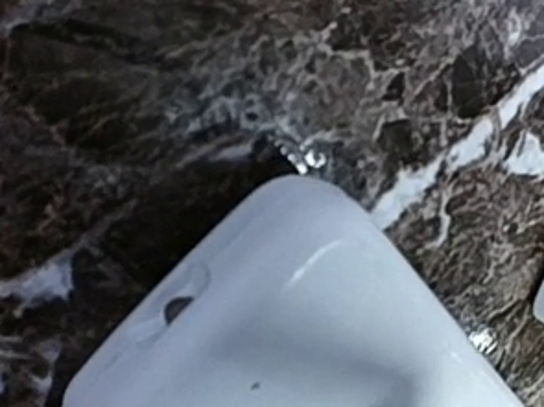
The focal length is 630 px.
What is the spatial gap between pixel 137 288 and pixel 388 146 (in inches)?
1.81

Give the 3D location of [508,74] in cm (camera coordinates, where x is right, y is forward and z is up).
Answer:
(4.4, 11.0, 2.3)

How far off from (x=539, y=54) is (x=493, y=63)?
1.3 cm

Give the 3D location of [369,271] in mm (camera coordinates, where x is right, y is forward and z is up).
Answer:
(13, 82, -9)

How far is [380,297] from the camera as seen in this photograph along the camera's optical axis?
8.5 centimetres

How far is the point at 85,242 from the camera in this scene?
0.083m

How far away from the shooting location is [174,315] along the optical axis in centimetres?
7.9

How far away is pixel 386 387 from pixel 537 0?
75 mm

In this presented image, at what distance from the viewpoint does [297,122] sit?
3.63 inches

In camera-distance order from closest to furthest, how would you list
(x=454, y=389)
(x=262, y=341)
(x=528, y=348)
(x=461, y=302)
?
(x=262, y=341) < (x=454, y=389) < (x=461, y=302) < (x=528, y=348)

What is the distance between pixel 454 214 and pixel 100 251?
2.62 inches

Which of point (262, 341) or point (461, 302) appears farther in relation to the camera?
point (461, 302)

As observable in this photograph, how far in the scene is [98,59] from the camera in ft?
0.245

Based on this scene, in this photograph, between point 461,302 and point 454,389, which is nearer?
point 454,389

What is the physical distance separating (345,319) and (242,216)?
0.064 ft

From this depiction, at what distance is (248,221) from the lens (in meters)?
0.081

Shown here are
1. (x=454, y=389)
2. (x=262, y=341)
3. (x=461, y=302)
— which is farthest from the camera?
(x=461, y=302)

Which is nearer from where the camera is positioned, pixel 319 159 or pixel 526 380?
pixel 319 159

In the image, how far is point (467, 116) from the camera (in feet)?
0.357

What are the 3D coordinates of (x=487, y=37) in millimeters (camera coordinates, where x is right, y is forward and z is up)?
(38, 104, 29)

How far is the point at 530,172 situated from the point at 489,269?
0.022 metres

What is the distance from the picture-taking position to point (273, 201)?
81 mm

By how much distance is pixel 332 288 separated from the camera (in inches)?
3.16
